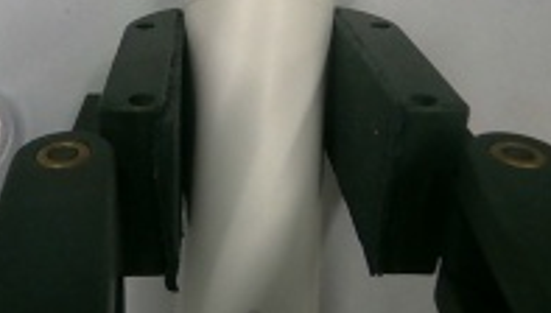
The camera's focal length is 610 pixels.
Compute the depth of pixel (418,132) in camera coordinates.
Approx. 70 mm

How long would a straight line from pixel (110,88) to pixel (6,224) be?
Approx. 22 mm

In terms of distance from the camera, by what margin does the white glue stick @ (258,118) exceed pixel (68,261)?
Approx. 25 mm

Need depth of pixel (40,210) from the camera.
Approx. 60 mm

